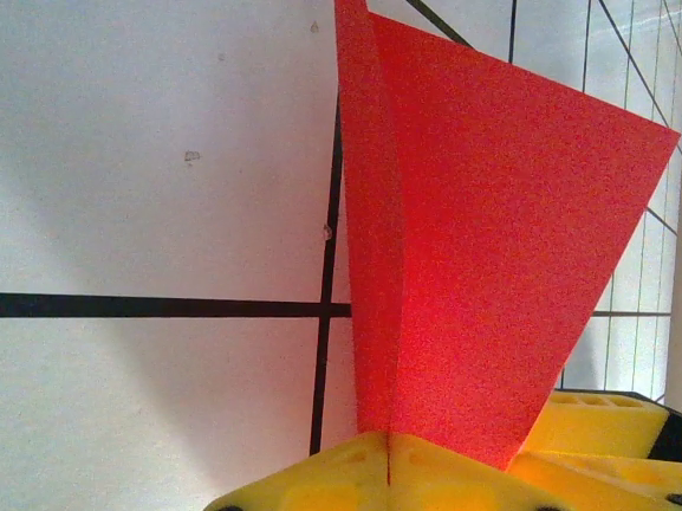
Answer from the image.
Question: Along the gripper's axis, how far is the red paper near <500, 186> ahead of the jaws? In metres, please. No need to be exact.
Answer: 0.05 m.

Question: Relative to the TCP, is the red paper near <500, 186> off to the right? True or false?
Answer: True.

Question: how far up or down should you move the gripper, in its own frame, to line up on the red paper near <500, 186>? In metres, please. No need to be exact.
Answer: Up by 0.04 m.

